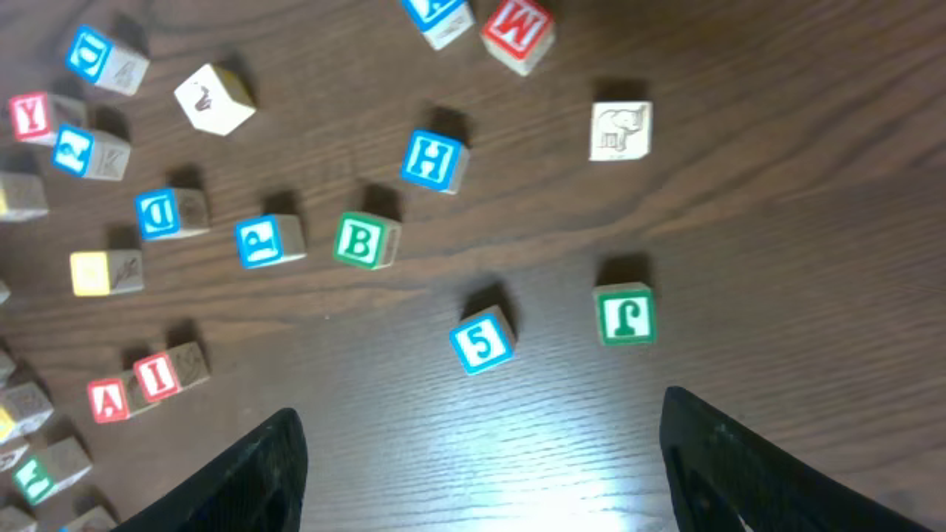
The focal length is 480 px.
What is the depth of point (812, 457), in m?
0.29
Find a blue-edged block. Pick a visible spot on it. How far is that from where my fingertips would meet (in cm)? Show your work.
Where the fingertips would meet: at (467, 440), depth ≈ 9.5 cm
Blue-edged block: at (435, 164), depth ≈ 28.4 cm
Forward = object depth − fingertip depth = 28.4 − 9.5 = 18.9 cm
Right of the fingertips ≈ -1.9 cm
Down from the fingertips ≈ -9.3 cm
Total distance = √(forward² + right² + down²) = √(18.9² + (-1.9)² + (-9.3)²) = 21.1 cm
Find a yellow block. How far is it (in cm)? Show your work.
Location: (90, 260)
Opposite edges: (90, 251), (90, 296)
Span in the image = 296 − 251 = 45 px
Real span ≈ 3.1 cm
Distance = focal length × real span ÷ span in the image = 480 × 3.1 ÷ 45 = 33.1 cm
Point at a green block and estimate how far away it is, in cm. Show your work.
Location: (623, 300)
Opposite edges: (622, 284), (628, 343)
Span in the image = √((628 − 622)² + (343 − 284)²) = 59 px
Real span ≈ 3.3 cm
Distance = focal length × real span ÷ span in the image = 480 × 3.3 ÷ 59 = 26.8 cm
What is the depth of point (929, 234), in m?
0.27
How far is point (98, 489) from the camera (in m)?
0.39
